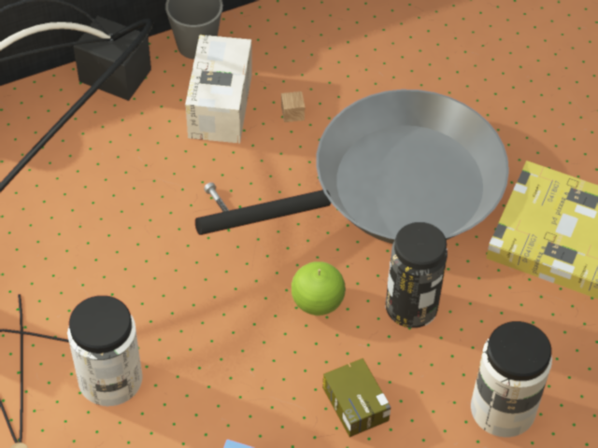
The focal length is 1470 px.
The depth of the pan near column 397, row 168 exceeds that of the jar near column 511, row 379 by 0.32 meters.
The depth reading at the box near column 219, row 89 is 1.86 meters.
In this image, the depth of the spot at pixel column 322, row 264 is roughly 1.73 meters.
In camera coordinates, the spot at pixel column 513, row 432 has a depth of 1.64 meters.
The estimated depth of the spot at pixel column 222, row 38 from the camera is 1.91 meters.
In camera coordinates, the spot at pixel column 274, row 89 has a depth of 1.95 meters.
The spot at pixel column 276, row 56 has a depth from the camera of 1.99 meters.
